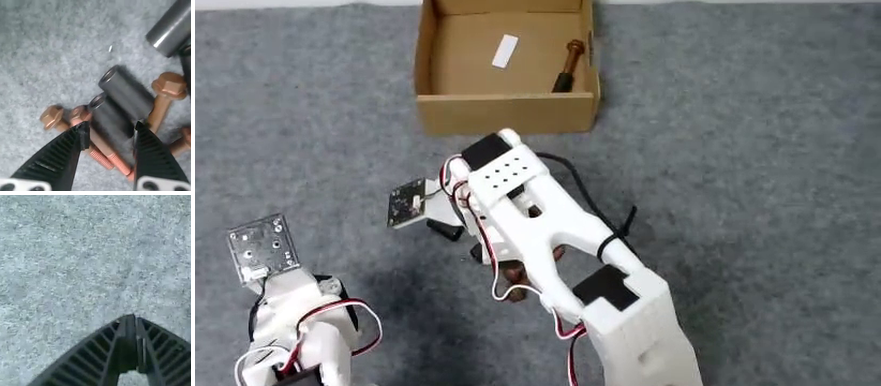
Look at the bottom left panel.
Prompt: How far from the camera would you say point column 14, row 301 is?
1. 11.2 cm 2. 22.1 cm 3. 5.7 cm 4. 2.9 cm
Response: 2

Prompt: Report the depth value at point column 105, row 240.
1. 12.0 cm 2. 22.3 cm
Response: 2

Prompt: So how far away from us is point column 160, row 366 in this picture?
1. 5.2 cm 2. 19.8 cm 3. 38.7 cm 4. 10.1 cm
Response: 4

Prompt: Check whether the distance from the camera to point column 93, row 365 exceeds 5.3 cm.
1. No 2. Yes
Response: 2

